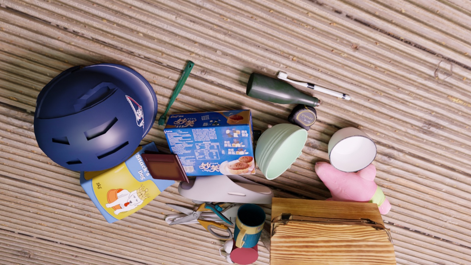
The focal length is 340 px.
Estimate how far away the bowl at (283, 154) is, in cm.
83.2
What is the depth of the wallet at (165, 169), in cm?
86.3
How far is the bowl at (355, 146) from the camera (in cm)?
85.6
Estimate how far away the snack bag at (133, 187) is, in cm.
91.6
